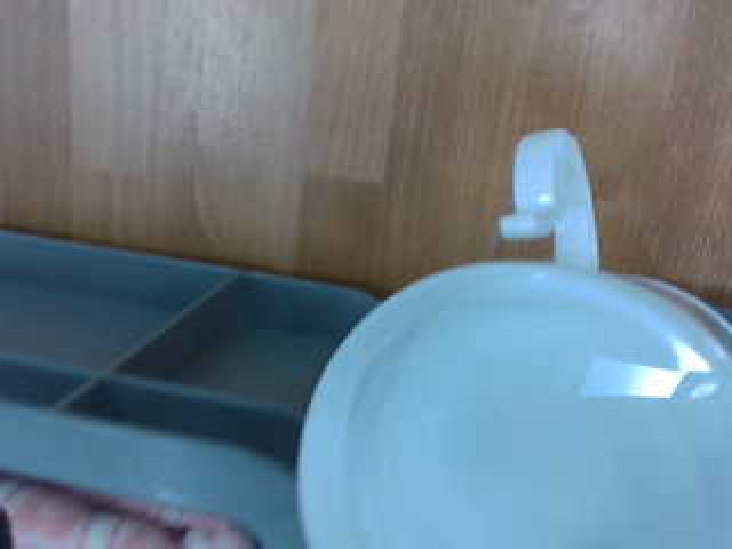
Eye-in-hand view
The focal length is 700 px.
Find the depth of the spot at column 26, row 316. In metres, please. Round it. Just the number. 0.22
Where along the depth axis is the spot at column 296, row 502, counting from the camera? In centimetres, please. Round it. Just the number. 13
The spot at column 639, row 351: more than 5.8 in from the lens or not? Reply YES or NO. NO
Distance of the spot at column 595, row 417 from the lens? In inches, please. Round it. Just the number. 4
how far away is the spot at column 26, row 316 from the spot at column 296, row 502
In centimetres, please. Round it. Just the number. 14
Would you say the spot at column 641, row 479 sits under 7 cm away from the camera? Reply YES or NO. NO
